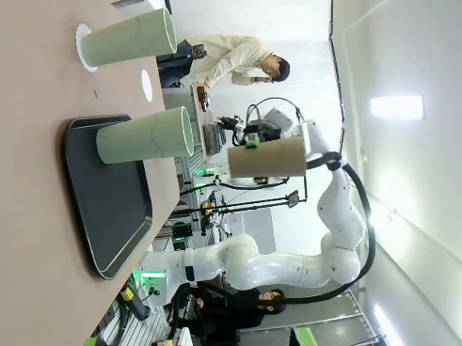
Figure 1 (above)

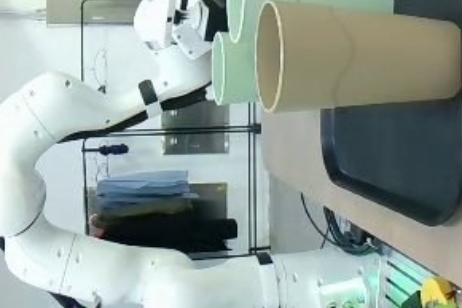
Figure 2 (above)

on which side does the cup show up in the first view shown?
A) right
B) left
B)

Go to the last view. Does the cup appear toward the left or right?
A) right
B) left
A)

